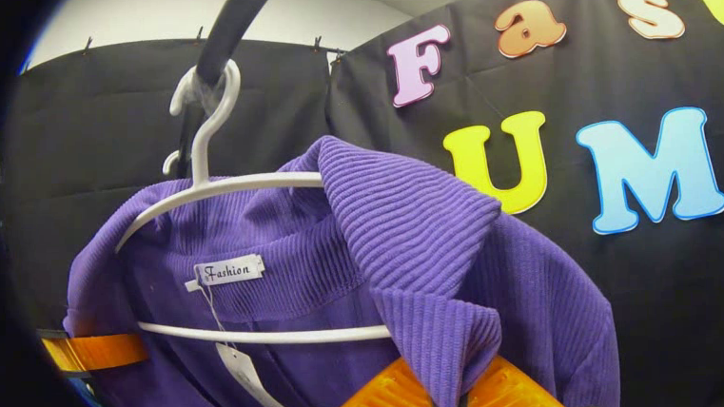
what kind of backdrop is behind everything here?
black fabric with colorful letters
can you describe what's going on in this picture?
a purple ribbed jacket hangs on a white hanger from a dark rail, with a label at its collar and a paper tag dangling from it. orange gripper parts reach in at the bottom of the view. behind it is black fabric decorated with big colorful letters.
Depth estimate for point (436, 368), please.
About 8.6cm.
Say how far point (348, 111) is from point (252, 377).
About 121.9cm.
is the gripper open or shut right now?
it looks open
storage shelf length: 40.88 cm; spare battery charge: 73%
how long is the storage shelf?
the storage shelf is 40.88 cm long.
